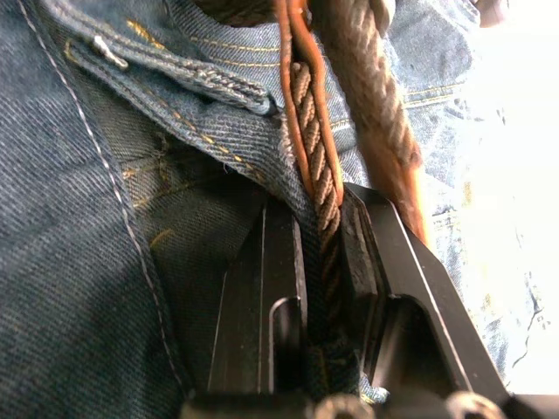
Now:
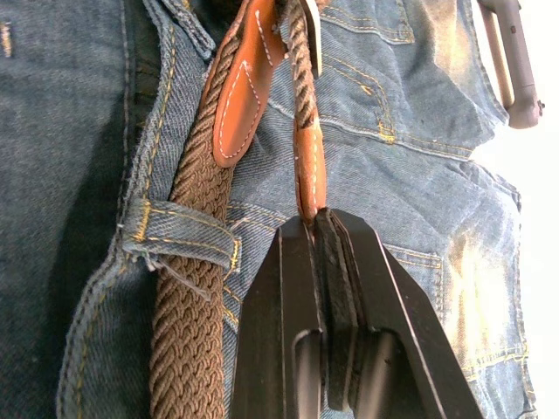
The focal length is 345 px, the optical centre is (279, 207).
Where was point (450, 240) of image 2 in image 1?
[460, 189]
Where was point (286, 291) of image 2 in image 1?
on the gripper
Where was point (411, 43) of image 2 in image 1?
out of view
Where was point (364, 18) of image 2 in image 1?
out of view
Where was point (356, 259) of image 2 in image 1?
on the gripper
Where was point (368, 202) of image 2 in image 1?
hidden
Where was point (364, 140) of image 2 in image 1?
hidden
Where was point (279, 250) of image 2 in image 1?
on the gripper
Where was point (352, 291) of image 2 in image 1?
on the gripper
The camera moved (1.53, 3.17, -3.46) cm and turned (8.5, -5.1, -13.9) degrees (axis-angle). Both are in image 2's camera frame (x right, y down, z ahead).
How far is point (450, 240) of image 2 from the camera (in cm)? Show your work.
Match in image 1: (460, 189)
Lens distortion: small
With the camera's turn undone = (460, 189) rotated by (-8.5, 5.1, 13.9) degrees = (496, 291)
Parallax in y = 291 - 240 = 51 px
Pixels from centre = 291 - 207 = 84 px
Depth = (focal length * move down - pixels from centre * move ahead) / parallax = (345 * 3.17 - 84 * (-3.46)) / 51 = (1093.65 - (-290.64)) / 51 = 1384.29 / 51 = 27.1 cm
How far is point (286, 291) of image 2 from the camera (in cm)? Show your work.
Match in image 1: it moves with the camera, so can't triangulate
Estimated depth ~ 6.3 cm
